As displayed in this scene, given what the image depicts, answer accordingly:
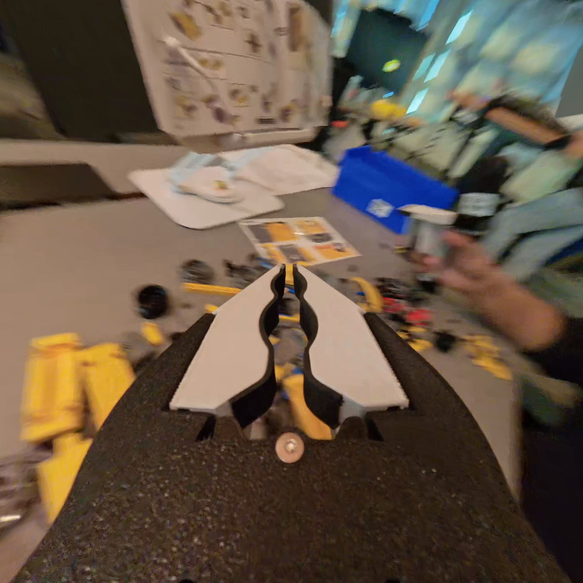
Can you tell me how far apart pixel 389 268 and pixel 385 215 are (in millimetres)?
190

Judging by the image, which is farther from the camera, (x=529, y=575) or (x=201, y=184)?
(x=201, y=184)

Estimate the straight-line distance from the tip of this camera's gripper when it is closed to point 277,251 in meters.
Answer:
0.246

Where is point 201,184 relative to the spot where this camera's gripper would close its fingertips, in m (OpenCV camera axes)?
(-0.160, -0.175, 0.280)

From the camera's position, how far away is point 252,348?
80 millimetres

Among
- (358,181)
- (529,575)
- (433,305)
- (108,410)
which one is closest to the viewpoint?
(529,575)

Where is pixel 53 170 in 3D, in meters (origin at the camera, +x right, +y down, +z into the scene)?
(-0.334, -0.170, 0.344)

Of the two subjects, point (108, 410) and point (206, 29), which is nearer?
point (108, 410)

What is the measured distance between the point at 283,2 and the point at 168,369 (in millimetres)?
408

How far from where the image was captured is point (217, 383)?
0.227 ft

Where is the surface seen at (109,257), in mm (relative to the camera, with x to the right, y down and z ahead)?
(-205, -38, 275)

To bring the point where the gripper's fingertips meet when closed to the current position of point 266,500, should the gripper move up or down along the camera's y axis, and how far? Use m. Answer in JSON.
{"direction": "down", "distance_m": 0.052}

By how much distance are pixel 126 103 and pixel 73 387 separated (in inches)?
8.16

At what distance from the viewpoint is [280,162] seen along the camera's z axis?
2.178 ft

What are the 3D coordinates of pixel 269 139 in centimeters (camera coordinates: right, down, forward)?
(-2.8, -19.2, 30.9)

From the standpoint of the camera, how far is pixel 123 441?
5.6cm

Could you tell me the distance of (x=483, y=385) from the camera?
34.3cm

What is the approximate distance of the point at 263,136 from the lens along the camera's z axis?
0.297 meters

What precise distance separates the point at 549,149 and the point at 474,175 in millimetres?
1450

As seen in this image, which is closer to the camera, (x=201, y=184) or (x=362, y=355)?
(x=362, y=355)

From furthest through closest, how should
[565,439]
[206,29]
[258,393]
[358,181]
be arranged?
1. [358,181]
2. [565,439]
3. [206,29]
4. [258,393]

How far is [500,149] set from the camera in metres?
1.403

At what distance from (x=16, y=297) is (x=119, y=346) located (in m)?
0.112

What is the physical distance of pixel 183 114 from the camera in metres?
0.220

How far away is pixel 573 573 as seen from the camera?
21.9 cm

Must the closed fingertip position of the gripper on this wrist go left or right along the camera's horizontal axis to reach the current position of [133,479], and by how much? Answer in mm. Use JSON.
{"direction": "left", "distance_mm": 32}

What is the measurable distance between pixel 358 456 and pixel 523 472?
0.391m
